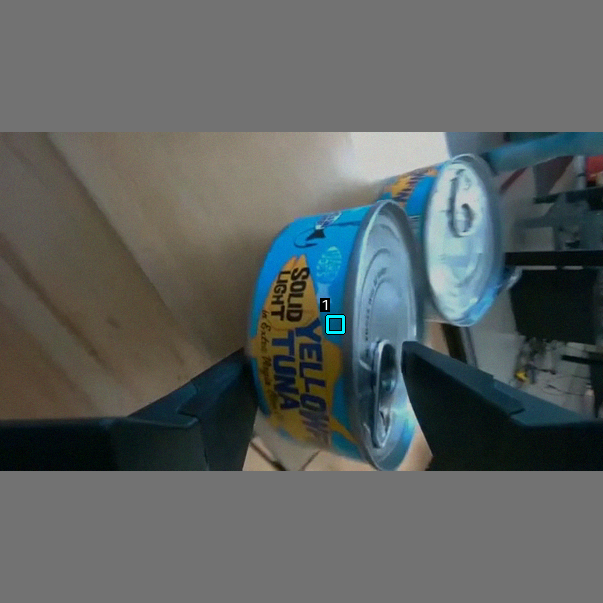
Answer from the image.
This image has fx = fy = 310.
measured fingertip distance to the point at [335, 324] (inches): 1.6
